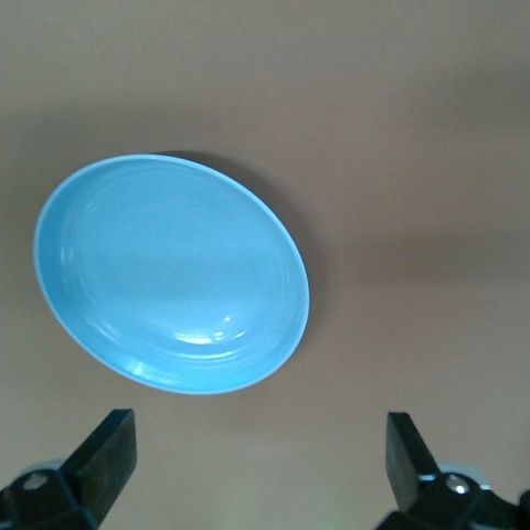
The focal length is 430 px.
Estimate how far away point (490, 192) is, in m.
0.27
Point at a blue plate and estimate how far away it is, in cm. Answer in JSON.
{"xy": [171, 273], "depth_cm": 32.1}
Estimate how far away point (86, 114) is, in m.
0.27
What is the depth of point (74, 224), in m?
0.31
